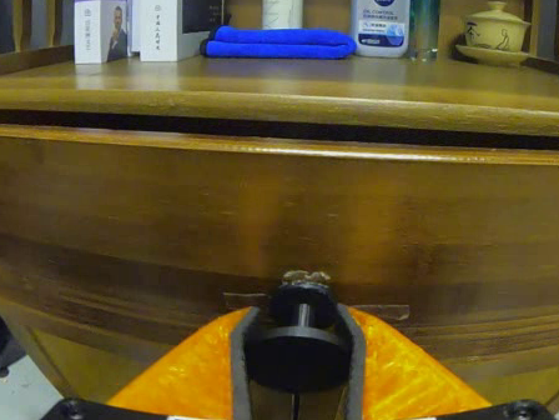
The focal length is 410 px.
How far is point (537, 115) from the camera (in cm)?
17.4
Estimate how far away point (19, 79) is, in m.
0.240
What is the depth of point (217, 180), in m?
0.135
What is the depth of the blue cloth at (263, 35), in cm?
37.4
